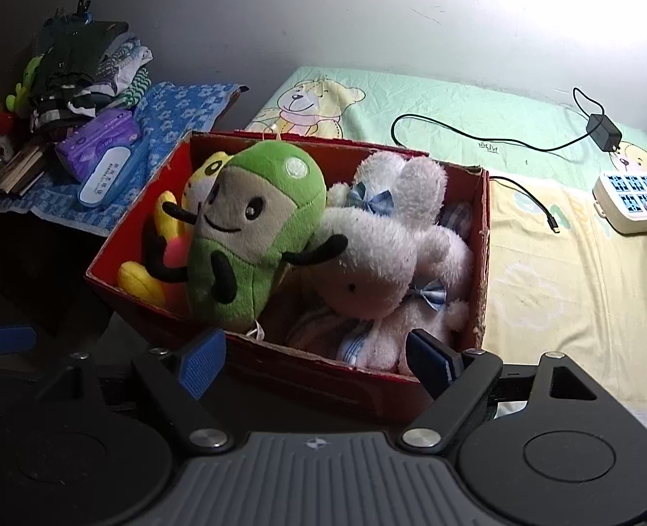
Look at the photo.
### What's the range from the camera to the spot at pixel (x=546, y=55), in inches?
19.9 inches

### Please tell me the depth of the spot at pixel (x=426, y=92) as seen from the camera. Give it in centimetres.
60.2 centimetres

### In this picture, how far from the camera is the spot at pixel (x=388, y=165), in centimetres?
26.2 centimetres

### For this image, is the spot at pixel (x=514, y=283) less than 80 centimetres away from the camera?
Yes

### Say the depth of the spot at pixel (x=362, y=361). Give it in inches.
9.3 inches

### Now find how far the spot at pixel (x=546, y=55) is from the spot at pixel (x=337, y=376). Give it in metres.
0.673 metres

